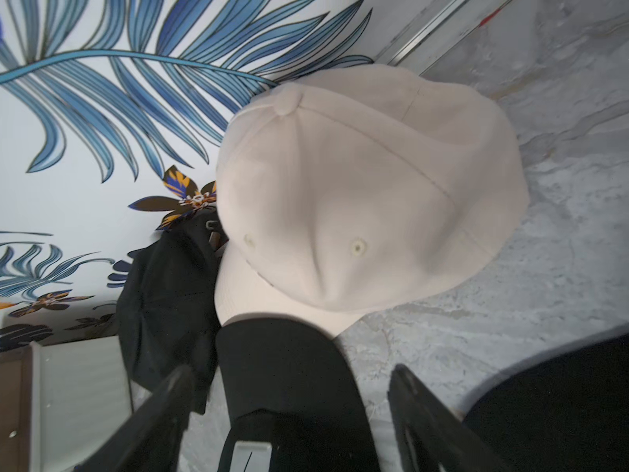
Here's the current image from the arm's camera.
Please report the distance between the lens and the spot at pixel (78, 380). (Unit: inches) 16.1 inches
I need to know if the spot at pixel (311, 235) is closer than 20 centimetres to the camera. yes
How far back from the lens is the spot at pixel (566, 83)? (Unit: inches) 6.1 inches
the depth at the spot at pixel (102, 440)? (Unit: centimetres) 40.1 centimetres
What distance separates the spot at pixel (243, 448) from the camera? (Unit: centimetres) 23.0 centimetres
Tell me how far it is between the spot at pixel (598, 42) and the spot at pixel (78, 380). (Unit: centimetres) 67.6 centimetres
